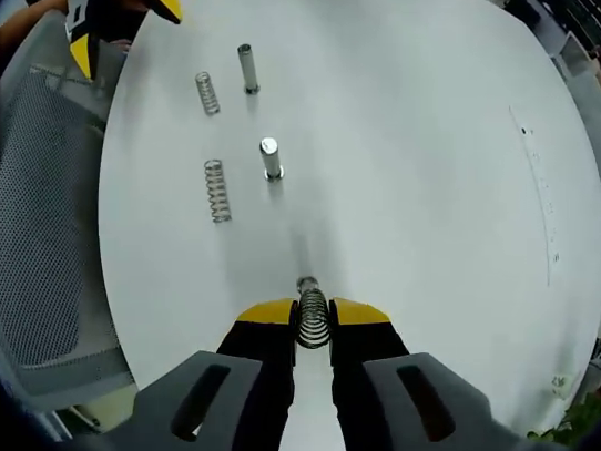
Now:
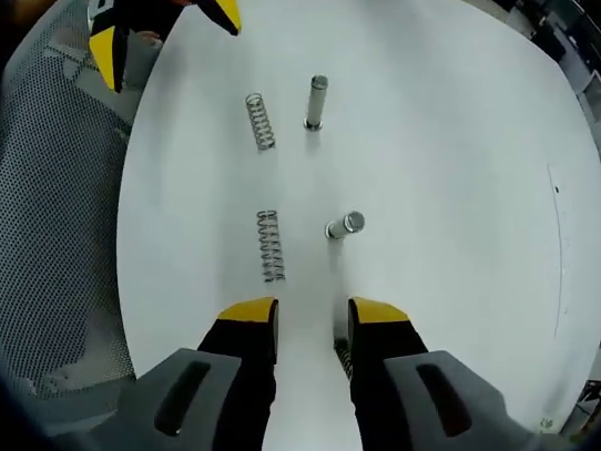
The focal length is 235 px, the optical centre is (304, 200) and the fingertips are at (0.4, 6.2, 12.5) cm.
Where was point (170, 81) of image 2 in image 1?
[138, 76]
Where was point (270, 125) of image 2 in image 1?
[215, 95]
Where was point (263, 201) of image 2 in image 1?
[210, 155]
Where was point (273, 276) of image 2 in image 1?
[221, 218]
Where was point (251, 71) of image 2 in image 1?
[201, 55]
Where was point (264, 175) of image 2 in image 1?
[211, 135]
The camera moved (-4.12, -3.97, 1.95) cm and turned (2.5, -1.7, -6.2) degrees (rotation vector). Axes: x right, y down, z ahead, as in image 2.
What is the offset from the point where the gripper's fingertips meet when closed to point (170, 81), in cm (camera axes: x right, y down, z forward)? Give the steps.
Same point in image 1: (138, 76)
Lens distortion: too large to triangulate
Depth by eye ~ 20.9 cm
Right of the camera ~ -15.2 cm
Down from the camera ~ -13.4 cm
Offset = (right, down, depth) - fingertips = (-15.2, -13.4, 20.9) - (0.4, 6.2, 12.5) = (-15.6, -19.6, 8.4) cm
If I closed now, would that point be between the fingertips? no
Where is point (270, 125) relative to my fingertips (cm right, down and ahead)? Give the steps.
Same point in image 1: (215, 95)
Lens distortion: too large to triangulate
Depth by eye ~ 19.5 cm
Right of the camera ~ -3.0 cm
Down from the camera ~ -6.5 cm
Offset = (right, down, depth) - fingertips = (-3.0, -6.5, 19.5) - (0.4, 6.2, 12.5) = (-3.4, -12.7, 7.0) cm
If I closed now, would that point be between the fingertips? no
